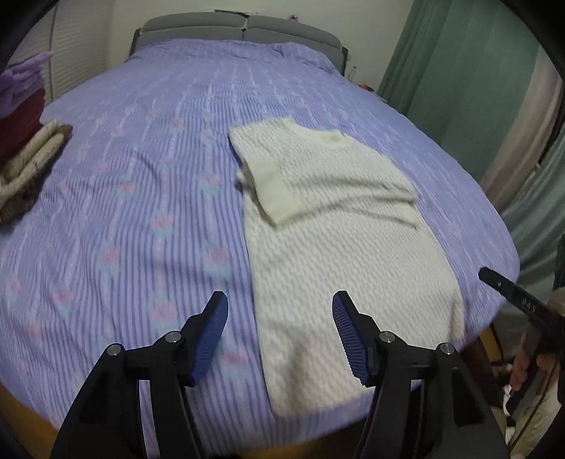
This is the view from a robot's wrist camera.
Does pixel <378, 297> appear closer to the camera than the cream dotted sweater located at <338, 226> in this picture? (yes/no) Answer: Yes
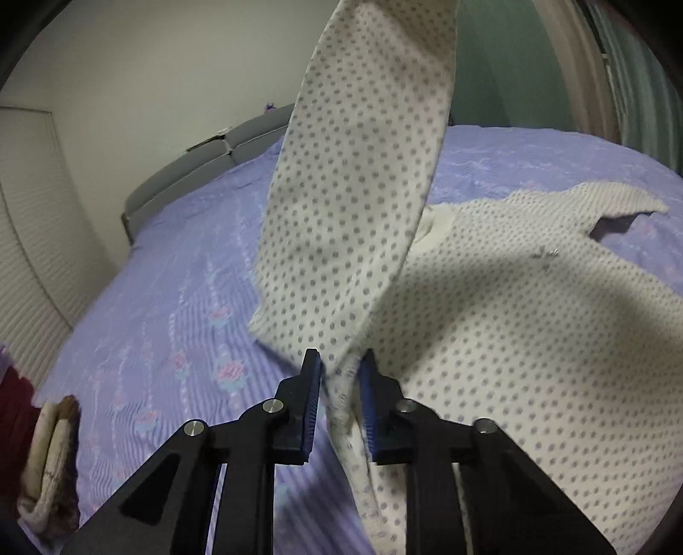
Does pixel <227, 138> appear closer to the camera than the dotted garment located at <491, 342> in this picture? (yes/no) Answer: No
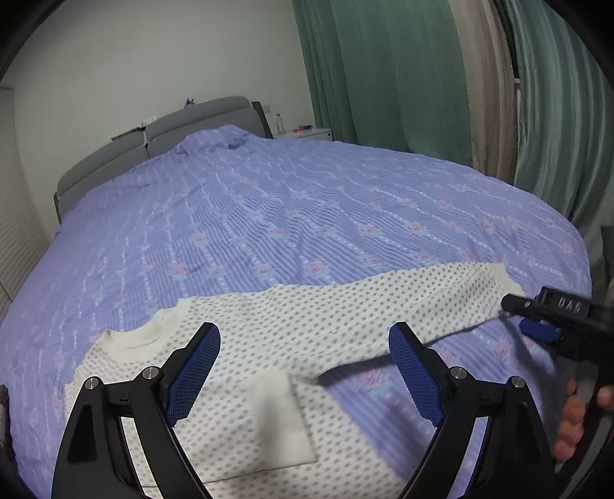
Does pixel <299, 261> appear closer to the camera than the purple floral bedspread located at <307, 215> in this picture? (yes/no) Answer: Yes
